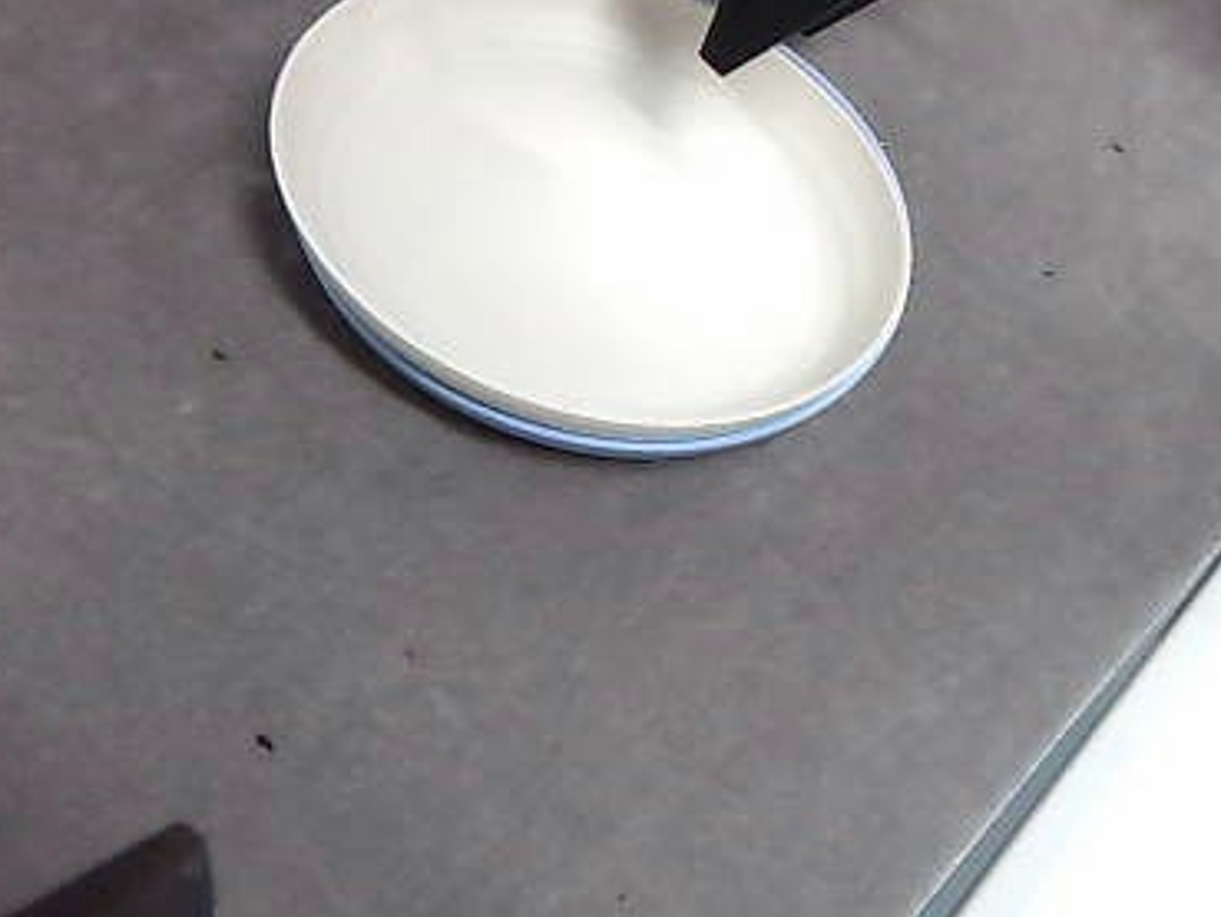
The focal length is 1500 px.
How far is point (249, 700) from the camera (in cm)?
38.7
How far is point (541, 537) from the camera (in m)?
0.434
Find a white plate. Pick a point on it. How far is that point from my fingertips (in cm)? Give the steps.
Where the fingertips would meet: at (784, 858), depth: about 12.3 cm
White plate: at (633, 246), depth: about 49.3 cm
Forward = object depth - fingertip depth = 49.3 - 12.3 = 37.0 cm
Right of the fingertips: about -4.7 cm
Down from the fingertips: about -11.2 cm
Straight-line distance = sqrt(forward^2 + right^2 + down^2) = sqrt(37.0^2 + (-4.7)^2 + (-11.2)^2) = 38.9 cm
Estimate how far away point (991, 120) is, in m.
0.581
